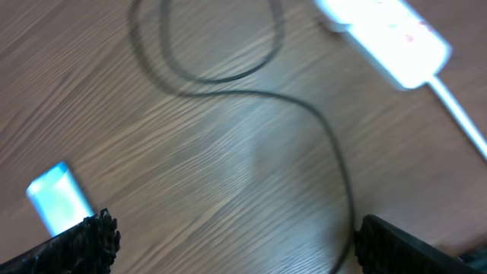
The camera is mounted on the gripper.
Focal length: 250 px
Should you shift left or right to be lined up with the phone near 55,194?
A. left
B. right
A
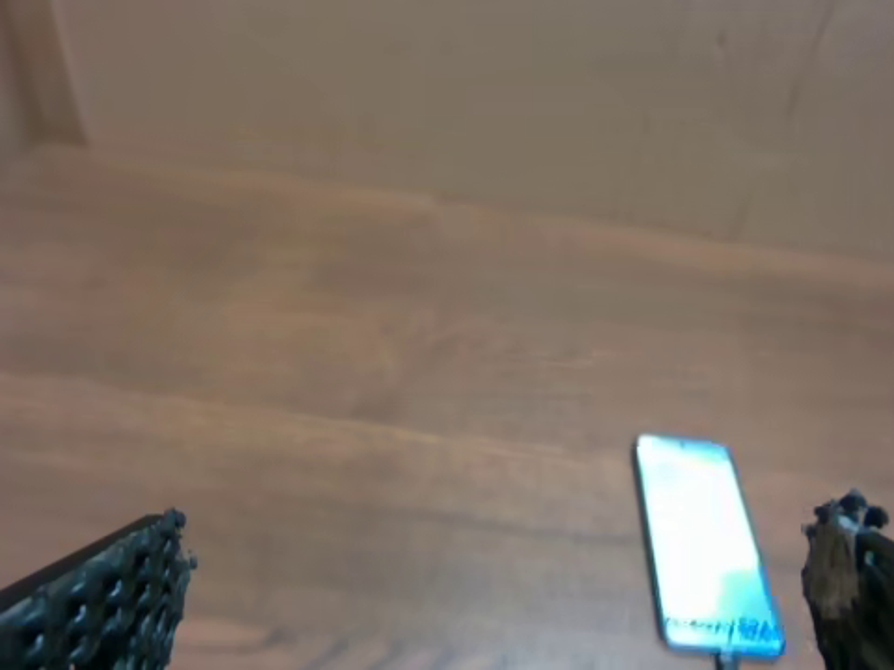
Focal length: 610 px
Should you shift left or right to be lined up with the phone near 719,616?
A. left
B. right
B
